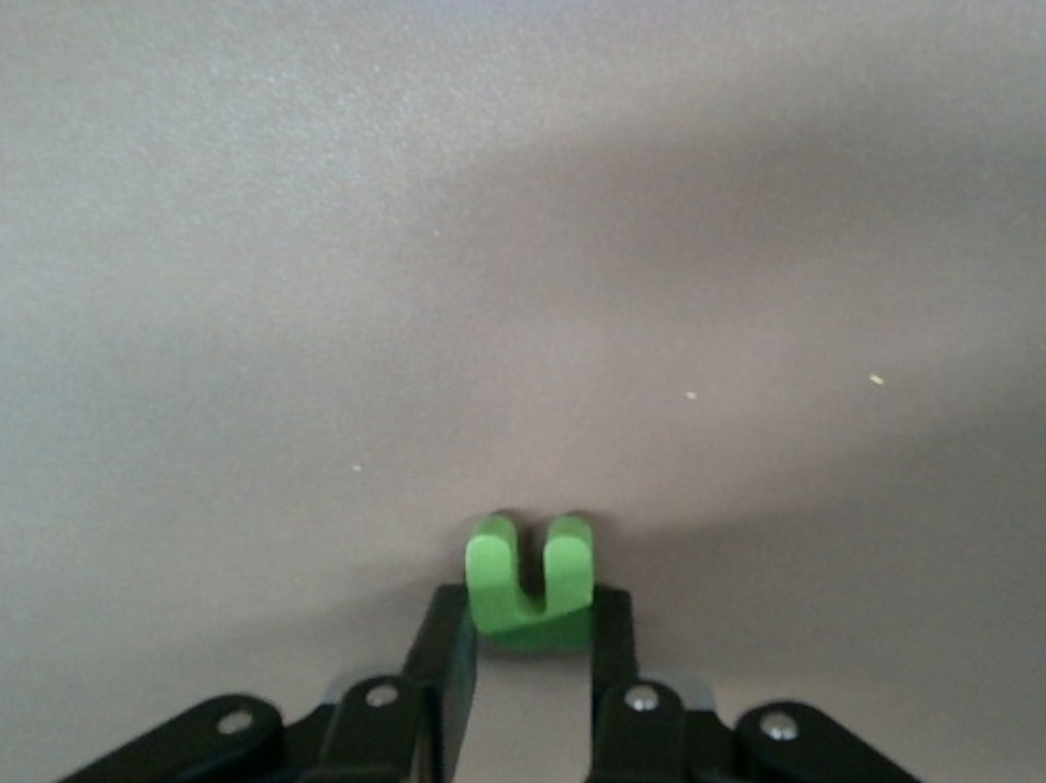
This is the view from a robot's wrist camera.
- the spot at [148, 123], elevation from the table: 0.0 cm.
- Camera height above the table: 14.5 cm.
